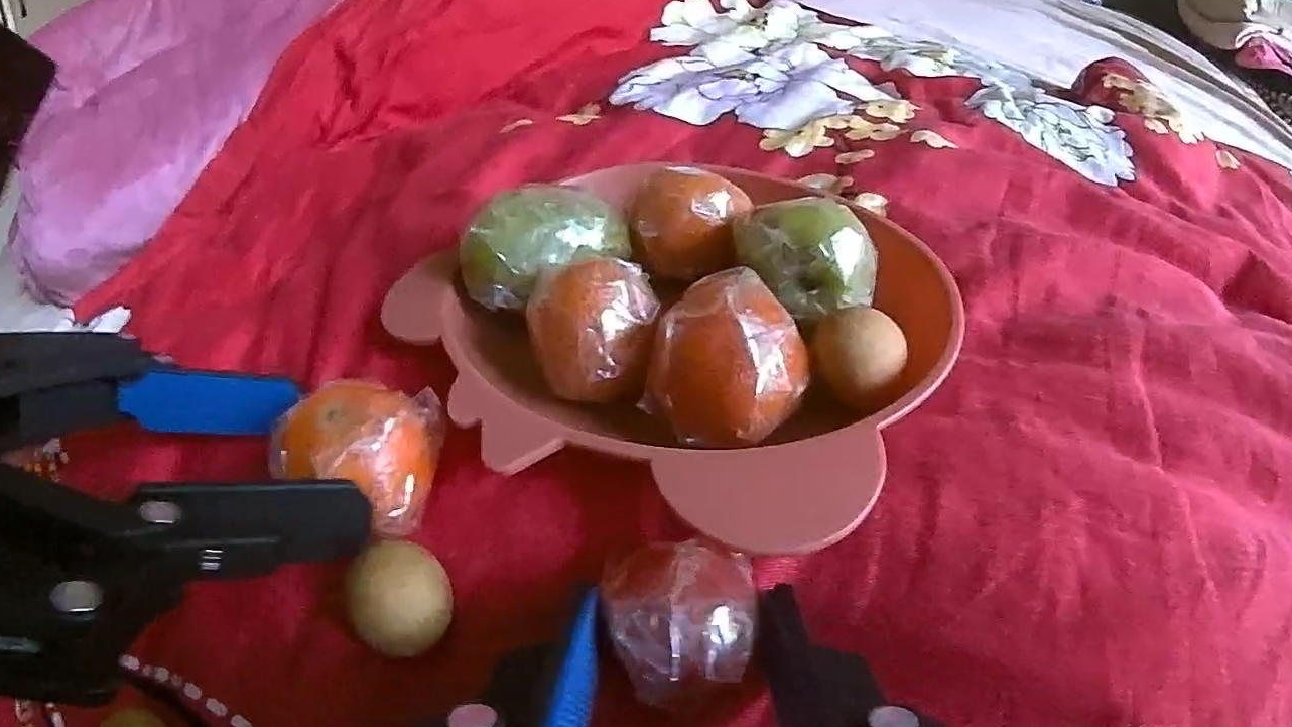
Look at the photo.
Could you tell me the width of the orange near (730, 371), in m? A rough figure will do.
0.04 m

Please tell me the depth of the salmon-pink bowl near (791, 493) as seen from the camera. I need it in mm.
119 mm

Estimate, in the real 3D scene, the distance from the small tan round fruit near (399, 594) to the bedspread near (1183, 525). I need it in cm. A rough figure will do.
18 cm

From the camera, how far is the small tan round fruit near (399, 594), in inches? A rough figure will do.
5 in

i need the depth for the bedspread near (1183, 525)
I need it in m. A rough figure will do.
0.11 m

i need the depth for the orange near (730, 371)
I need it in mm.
132 mm

